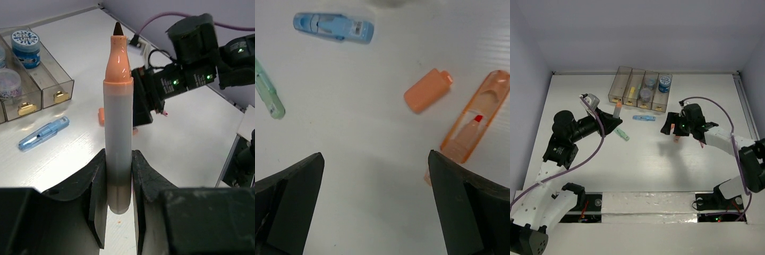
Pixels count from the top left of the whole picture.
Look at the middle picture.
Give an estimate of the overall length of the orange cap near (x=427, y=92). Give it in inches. 2 in
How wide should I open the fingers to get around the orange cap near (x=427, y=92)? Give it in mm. 25 mm
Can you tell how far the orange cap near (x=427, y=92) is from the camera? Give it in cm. 19 cm
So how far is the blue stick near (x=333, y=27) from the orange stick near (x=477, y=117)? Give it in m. 0.19 m
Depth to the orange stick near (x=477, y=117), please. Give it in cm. 18 cm
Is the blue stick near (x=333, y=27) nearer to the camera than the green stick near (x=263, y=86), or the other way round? the blue stick
